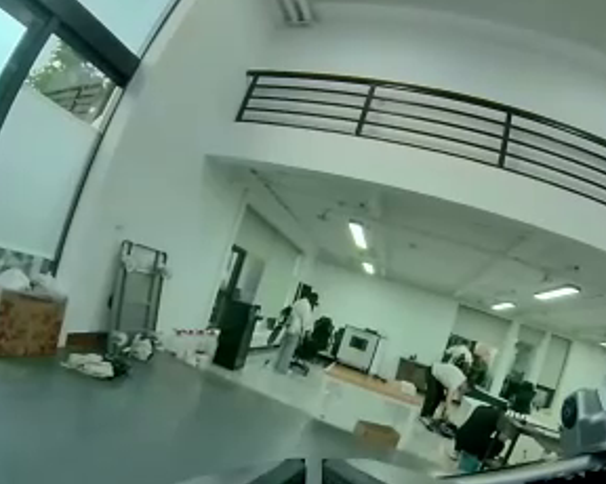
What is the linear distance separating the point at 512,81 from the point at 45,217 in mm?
4878

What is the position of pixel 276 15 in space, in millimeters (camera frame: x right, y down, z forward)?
(-378, -3270, 4245)

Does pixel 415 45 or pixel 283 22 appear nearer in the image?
pixel 415 45

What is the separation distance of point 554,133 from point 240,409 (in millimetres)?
4155

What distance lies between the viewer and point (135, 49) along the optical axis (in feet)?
9.00

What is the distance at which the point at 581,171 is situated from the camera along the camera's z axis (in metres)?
2.69

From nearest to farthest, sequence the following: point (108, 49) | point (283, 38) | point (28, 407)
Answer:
point (28, 407), point (108, 49), point (283, 38)

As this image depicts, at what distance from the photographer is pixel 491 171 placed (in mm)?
2775

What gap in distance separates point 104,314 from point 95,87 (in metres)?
2.10

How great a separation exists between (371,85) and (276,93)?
3.772 feet

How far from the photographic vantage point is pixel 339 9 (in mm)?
3972

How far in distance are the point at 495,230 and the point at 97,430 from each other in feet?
13.68

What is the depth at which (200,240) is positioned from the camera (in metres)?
4.03

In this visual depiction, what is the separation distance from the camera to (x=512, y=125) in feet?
9.82

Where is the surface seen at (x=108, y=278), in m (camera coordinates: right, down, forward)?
(-1.845, 0.296, 2.751)

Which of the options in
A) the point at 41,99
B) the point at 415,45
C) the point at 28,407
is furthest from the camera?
the point at 415,45

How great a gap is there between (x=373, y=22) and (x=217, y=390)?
4.79 metres

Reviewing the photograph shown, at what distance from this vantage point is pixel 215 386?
9.223 feet

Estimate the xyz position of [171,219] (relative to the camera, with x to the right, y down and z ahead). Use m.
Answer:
(-1.455, -0.274, 3.444)

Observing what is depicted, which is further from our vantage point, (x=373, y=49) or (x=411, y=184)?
(x=373, y=49)

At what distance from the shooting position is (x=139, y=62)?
2.80 m

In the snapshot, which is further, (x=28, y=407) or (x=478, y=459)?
(x=478, y=459)

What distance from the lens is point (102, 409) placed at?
160.2 cm
